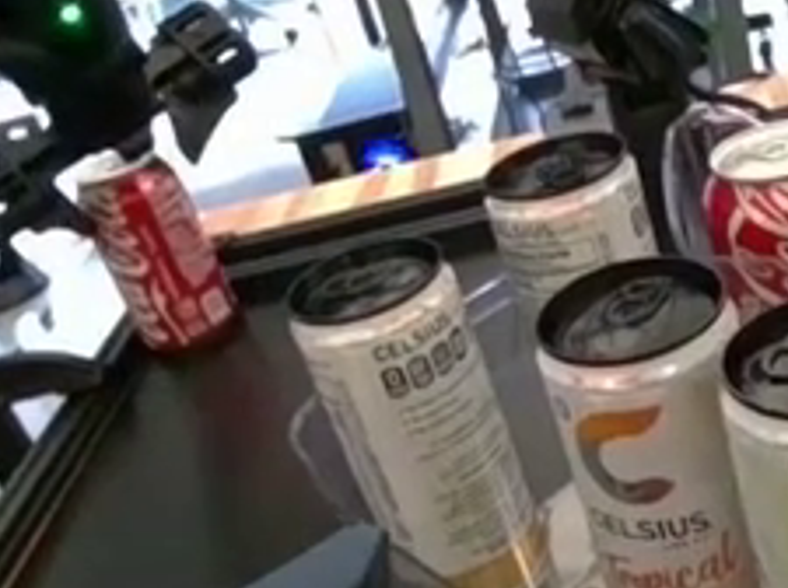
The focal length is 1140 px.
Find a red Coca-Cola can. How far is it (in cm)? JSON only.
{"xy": [155, 243], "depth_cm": 71.9}
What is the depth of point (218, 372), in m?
0.725
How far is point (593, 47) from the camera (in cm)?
68.5
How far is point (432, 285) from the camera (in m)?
0.369
